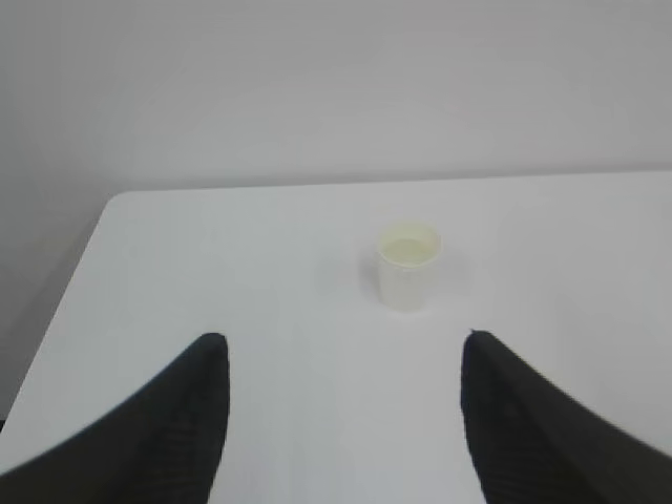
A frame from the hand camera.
real length of the cup?
[A] 0.052 m
[B] 0.092 m
-> [B]
For a two-finger grasp, how wide is the cup?
[A] 0.053 m
[B] 0.015 m
[C] 0.028 m
[D] 0.100 m
-> [A]
